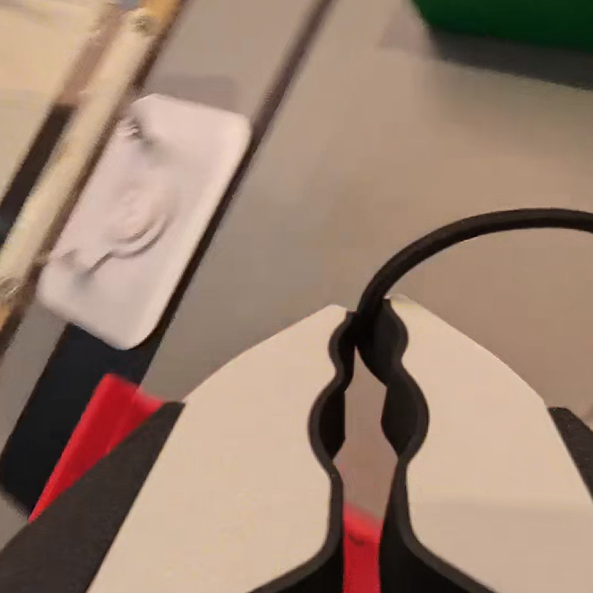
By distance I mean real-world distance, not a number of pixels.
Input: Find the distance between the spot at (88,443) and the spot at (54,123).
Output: Roughly 20.7 cm.
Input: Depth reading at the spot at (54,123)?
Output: Roughly 41.4 cm.
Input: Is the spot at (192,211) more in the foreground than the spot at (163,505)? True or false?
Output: False.
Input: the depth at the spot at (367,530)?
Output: Roughly 35.2 cm.
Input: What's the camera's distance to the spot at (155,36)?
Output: Roughly 42.8 cm.
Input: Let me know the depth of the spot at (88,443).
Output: Roughly 38.6 cm.
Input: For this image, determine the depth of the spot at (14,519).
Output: Roughly 53.6 cm.
